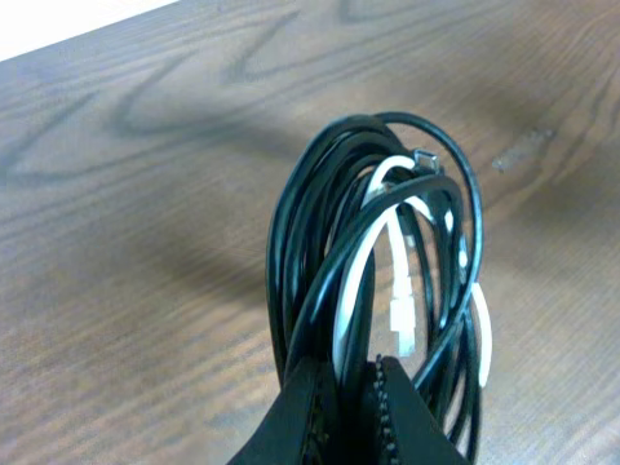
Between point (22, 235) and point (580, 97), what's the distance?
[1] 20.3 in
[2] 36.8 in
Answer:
[1]
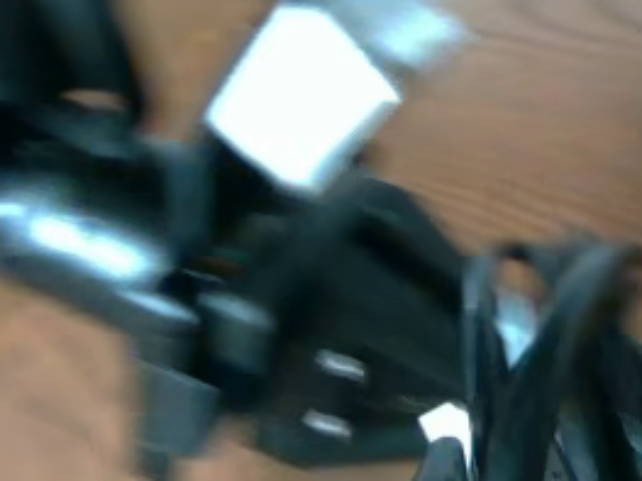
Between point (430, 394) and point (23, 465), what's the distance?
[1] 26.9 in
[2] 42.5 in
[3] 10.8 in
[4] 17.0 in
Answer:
[1]
